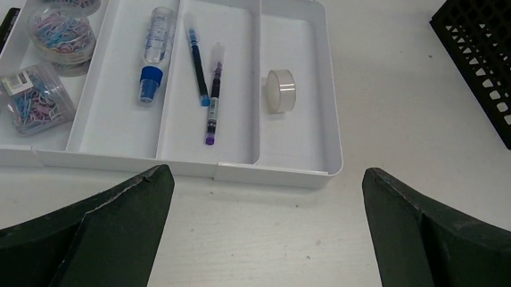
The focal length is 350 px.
If the photo were a map with north at the top, would the blue pen seen at x=189, y=18 be north of the tape roll seen at x=280, y=85?
=> yes
In a y-up frame laid over the photo, is the y component of the offset vector from the tape roll seen at x=280, y=85 toward the glue bottle seen at x=159, y=40 positive or negative?
=> positive
Which appears later when sweeping across the photo from right to left, the blue pen seen at x=189, y=18 or the tape roll seen at x=280, y=85?
=> the blue pen
If the two objects switched spots, which would shift left in the camera's view, the blue pen seen at x=189, y=18 or the tape roll seen at x=280, y=85?
=> the tape roll
